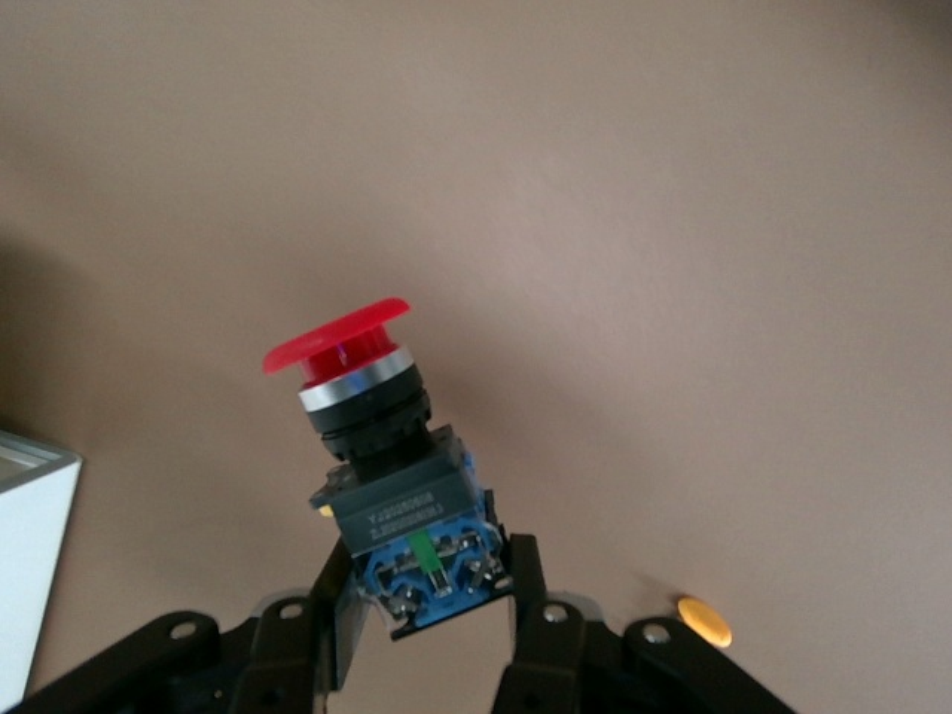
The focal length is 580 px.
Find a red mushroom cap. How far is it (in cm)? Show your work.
Position in the image: (335, 336)
Endpoints: (329, 323), (351, 370)
Apparent size = √((351 − 329)² + (370 − 323)²) = 52 px
Real size ≈ 1.2 cm
Depth = focal length × real size ÷ apparent size = 580 × 1.2 ÷ 52 = 13.4 cm
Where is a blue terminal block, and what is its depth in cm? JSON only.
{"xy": [423, 554], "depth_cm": 13.9}
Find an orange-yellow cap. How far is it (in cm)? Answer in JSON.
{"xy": [702, 619], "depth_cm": 39.3}
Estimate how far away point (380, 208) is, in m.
0.386
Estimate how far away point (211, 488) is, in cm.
42.1
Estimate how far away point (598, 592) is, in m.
0.416
